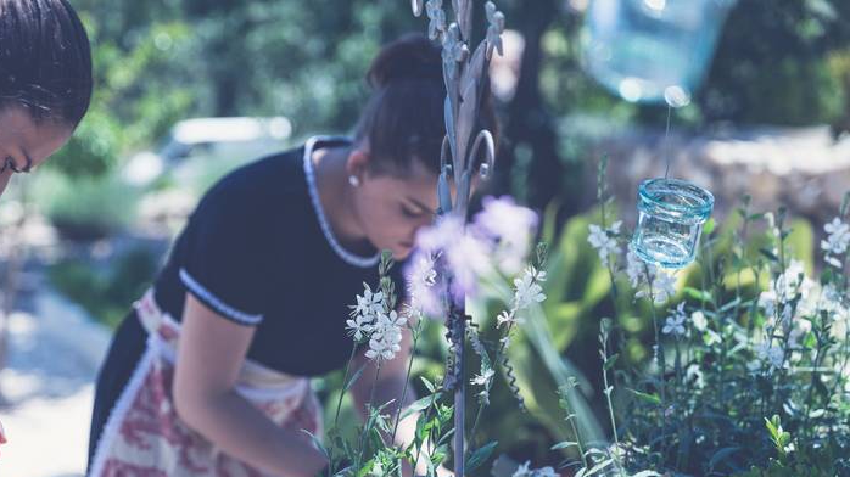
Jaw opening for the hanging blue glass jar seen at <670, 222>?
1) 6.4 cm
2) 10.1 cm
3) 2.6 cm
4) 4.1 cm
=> 1
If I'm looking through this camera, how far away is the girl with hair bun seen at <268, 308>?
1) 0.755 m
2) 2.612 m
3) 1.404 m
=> 2
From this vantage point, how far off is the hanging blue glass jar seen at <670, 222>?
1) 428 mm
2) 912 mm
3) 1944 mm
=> 3
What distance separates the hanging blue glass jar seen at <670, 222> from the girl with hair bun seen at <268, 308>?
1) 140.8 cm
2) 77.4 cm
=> 2
